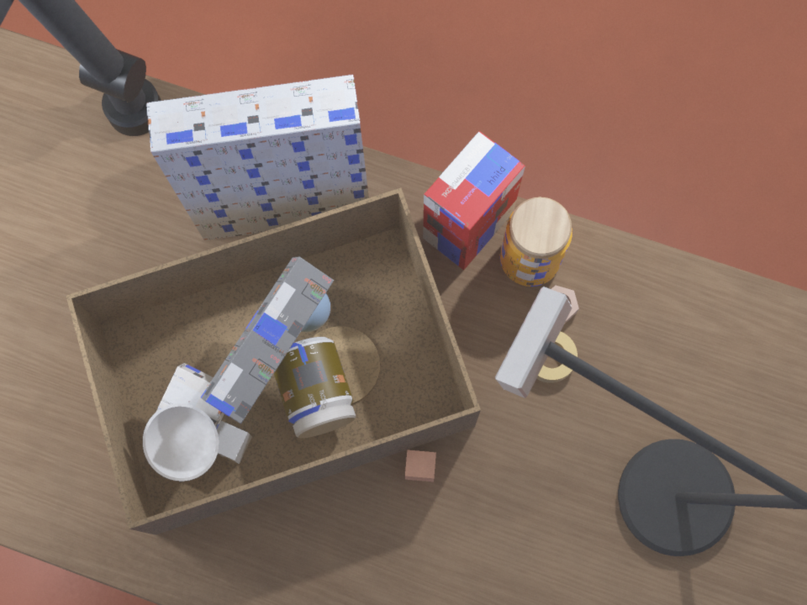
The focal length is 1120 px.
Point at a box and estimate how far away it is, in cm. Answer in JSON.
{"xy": [266, 339], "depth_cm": 118.3}
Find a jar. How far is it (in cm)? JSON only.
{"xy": [314, 387], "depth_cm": 121.5}
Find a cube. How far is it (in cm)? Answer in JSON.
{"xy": [232, 442], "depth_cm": 124.6}
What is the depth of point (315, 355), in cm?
122.6
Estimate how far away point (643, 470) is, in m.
1.252
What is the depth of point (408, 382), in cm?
129.5
